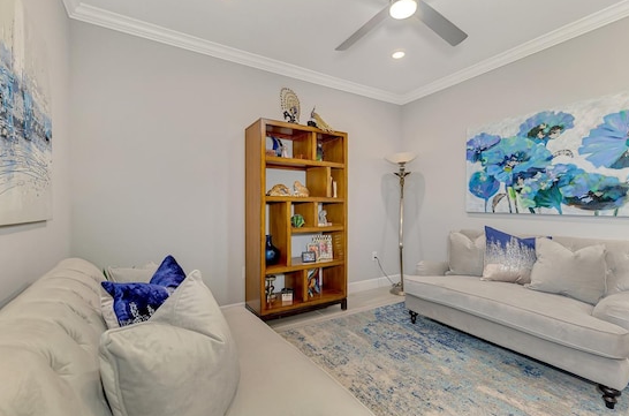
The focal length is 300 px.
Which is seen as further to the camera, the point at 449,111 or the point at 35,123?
the point at 449,111

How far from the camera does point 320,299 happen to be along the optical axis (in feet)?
10.3

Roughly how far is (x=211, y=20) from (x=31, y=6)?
1.28 meters

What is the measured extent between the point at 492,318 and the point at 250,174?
243 centimetres

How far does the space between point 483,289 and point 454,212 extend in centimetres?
144

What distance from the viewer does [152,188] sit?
2724 millimetres

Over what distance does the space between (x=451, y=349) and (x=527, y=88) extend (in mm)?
2618

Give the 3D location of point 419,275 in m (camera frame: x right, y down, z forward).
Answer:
(1.05, 0.67, 2.89)

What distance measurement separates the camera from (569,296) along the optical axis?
2.16 metres

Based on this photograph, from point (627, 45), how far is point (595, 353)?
2405mm

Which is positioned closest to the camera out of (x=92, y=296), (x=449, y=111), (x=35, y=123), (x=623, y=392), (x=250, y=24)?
(x=92, y=296)

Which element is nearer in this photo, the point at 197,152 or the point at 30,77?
the point at 30,77

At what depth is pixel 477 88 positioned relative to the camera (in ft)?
10.9

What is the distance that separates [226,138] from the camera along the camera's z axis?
3042 mm

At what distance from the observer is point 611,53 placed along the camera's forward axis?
93.8 inches

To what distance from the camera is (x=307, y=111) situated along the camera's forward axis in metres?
3.53

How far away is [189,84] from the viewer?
2.87 m

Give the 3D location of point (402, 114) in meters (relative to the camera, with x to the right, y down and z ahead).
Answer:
(1.30, -1.36, 4.30)

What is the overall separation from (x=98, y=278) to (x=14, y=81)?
922 millimetres

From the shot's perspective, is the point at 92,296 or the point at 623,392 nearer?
the point at 92,296

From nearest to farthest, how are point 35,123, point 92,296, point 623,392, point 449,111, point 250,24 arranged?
point 92,296 → point 35,123 → point 623,392 → point 250,24 → point 449,111

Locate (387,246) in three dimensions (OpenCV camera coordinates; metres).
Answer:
(1.06, 0.55, 4.20)

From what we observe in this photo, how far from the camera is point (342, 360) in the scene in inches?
86.3
